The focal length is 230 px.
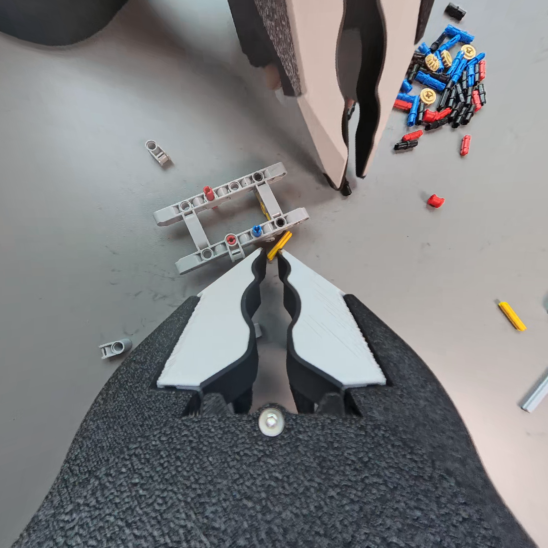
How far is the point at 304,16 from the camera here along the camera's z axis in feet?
0.295

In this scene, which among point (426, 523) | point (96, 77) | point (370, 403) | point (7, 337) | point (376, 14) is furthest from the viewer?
point (96, 77)

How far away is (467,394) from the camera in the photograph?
6.19 inches

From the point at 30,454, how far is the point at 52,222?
13.5cm

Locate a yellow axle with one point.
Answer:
[280,243]

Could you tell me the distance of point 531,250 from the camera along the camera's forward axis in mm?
174

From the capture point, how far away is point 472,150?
0.179m

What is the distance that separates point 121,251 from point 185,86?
0.408 ft

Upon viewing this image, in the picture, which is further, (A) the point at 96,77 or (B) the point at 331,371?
(A) the point at 96,77

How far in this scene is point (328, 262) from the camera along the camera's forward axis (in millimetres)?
159

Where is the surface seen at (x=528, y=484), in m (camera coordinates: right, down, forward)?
(0.171, 0.141, 0.154)

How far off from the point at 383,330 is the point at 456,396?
13.2 cm

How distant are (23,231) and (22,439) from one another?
0.121 m

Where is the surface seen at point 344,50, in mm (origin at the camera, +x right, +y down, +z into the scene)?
(40, -126, 130)

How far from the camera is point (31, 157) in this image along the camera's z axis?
0.147 m

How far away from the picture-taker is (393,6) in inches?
3.91

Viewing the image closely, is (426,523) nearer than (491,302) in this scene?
Yes

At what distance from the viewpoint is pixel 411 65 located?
0.178 meters
